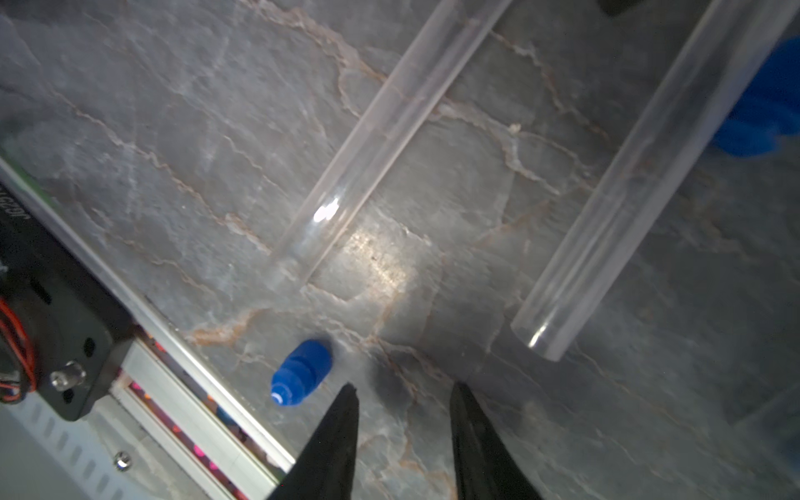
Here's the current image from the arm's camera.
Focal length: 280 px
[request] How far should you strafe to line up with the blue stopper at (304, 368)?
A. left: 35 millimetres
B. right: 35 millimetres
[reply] A
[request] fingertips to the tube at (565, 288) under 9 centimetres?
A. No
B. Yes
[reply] B
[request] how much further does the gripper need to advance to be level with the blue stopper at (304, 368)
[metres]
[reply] 0.008 metres
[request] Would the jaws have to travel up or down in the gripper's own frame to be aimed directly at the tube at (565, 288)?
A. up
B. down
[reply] A
